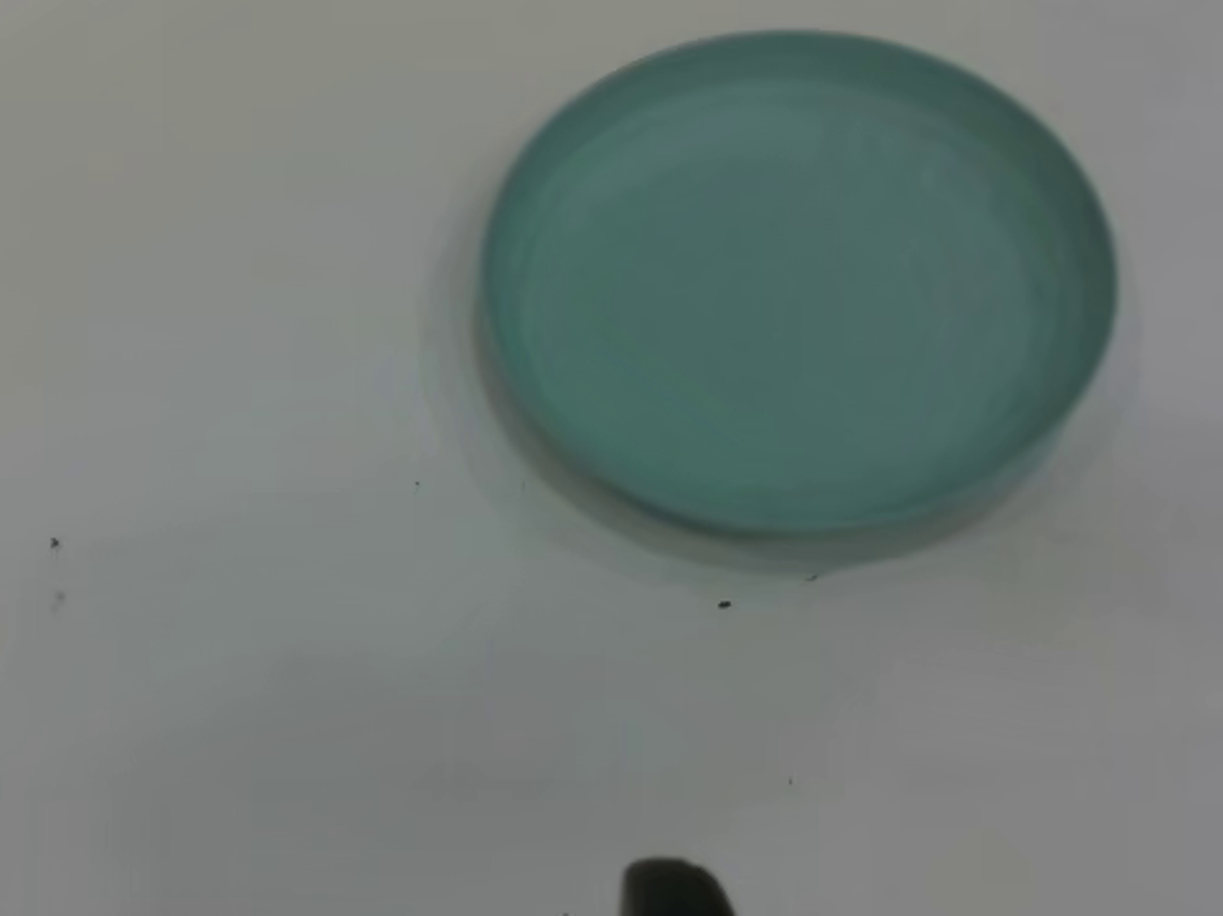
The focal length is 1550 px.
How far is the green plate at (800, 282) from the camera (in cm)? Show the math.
Actual size ≈ 20.3 cm
Edge pixels: (483, 282), (1115, 282)
Apparent size = 1115 − 483 = 632 px
Distance from the camera = focal length × actual size / apparent size = 1550 × 20.3 / 632 = 49.8 cm
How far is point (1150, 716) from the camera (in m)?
0.445
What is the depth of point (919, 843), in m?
0.434
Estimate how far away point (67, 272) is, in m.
0.549
